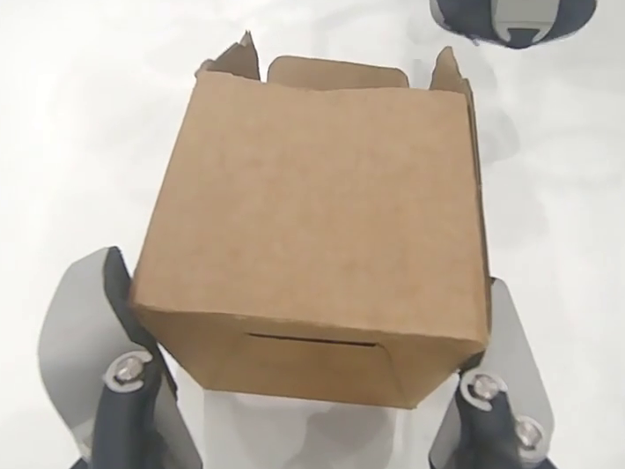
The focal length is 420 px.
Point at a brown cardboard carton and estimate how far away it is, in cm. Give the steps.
Location: (313, 256)
Edges: (154, 209), (484, 232)
Size in pixels = √((484 - 154)² + (232 - 209)²) = 331 px
Physical size ≈ 7.8 cm
Distance from the camera = focal length · physical size / size in pixels = 420 · 7.8 / 331 = 9.9 cm
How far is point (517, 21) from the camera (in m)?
0.142
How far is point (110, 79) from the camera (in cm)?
24.6
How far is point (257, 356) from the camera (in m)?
0.110
